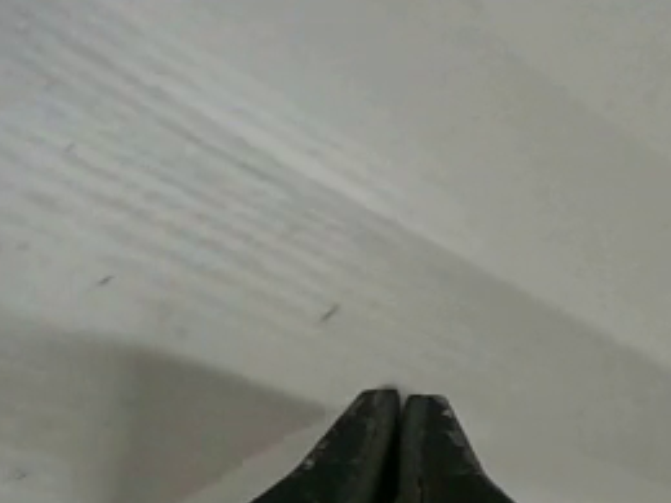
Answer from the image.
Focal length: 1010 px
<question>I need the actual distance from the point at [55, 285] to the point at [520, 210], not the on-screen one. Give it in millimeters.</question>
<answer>125 mm</answer>
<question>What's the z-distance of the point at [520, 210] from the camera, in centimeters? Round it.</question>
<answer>27 cm</answer>
